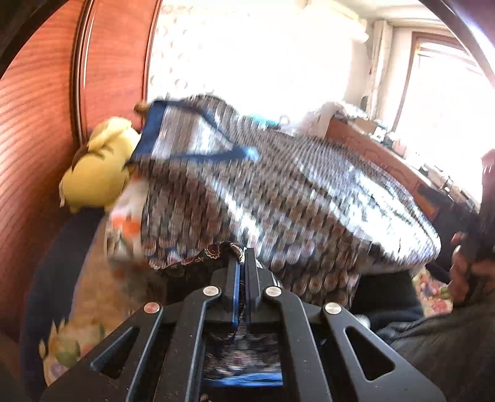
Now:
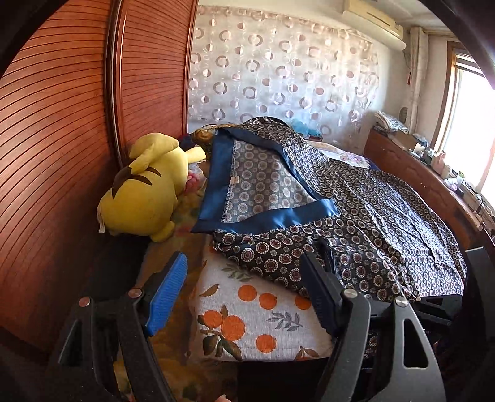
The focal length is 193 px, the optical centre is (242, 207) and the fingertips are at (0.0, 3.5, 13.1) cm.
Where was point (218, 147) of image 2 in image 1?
[152, 112]
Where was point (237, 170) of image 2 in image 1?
[165, 126]
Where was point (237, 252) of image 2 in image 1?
[152, 175]
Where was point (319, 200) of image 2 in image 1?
[237, 148]
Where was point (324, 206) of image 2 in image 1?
[241, 152]
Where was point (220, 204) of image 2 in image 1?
[148, 149]
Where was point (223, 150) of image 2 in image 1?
[156, 114]
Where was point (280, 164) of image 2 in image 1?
[201, 122]
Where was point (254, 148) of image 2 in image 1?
[181, 111]
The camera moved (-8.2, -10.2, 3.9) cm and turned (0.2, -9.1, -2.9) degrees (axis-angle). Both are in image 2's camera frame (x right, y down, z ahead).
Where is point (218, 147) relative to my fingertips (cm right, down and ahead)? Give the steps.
In image 1: (152, 112)
Lens distortion: too large to triangulate
Depth ~ 33.1 cm
Right of the camera ~ -4.3 cm
Down from the camera ~ -10.8 cm
Offset = (right, down, depth) - fingertips = (-4.3, -10.8, 33.1) - (0.0, 3.5, 13.1) = (-4.3, -14.3, 20.0) cm
Would the fingertips close on that exact spot? no
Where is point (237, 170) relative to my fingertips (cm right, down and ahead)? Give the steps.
In image 1: (165, 126)
Lens distortion: too large to triangulate
Depth ~ 32.2 cm
Right of the camera ~ -0.8 cm
Down from the camera ~ -6.4 cm
Offset = (right, down, depth) - fingertips = (-0.8, -6.4, 32.2) - (0.0, 3.5, 13.1) = (-0.8, -9.9, 19.1) cm
Would the fingertips close on that exact spot? no
